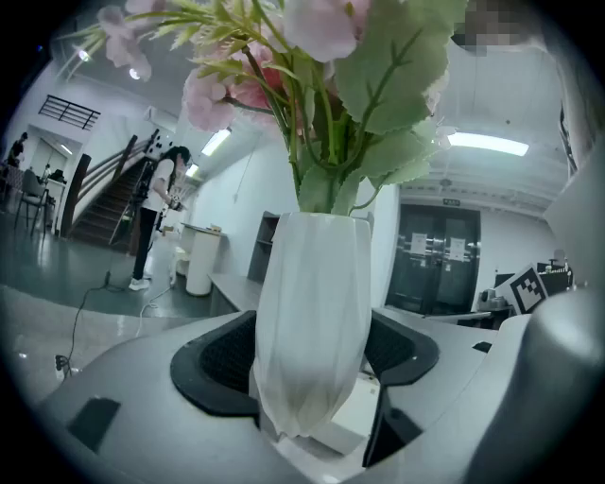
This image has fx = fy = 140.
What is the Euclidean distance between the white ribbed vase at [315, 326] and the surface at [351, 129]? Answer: 10.0 centimeters
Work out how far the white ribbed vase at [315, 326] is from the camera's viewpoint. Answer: 5.9 centimeters
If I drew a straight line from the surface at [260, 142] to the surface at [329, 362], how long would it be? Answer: 271.5 centimeters
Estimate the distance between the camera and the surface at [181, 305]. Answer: 100.9 centimeters
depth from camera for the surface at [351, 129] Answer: 6.3 centimeters
